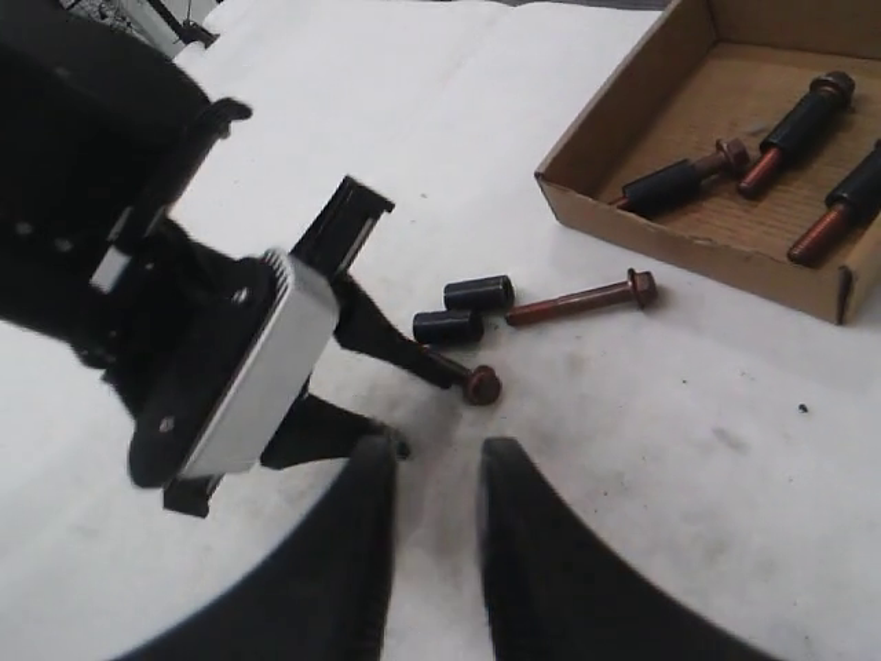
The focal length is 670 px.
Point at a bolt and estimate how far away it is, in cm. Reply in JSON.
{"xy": [640, 289], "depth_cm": 30.9}
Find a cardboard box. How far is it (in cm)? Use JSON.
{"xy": [720, 68], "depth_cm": 38.4}
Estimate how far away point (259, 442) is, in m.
0.198
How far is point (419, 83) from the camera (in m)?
0.514
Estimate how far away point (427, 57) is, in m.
0.530
